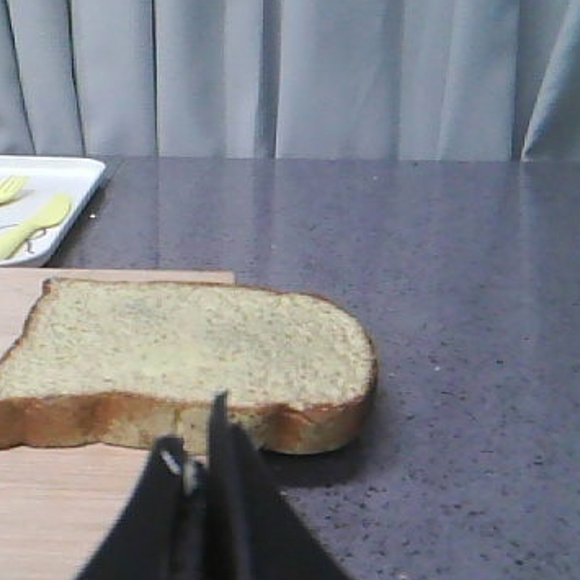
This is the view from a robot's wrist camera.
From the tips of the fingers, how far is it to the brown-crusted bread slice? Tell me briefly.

Distance is 182mm.

